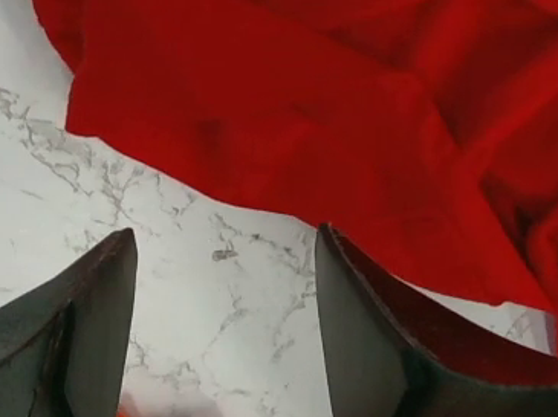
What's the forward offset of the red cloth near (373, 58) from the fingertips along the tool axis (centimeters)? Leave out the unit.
7.6
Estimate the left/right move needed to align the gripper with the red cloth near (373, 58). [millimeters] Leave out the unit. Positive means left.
-51
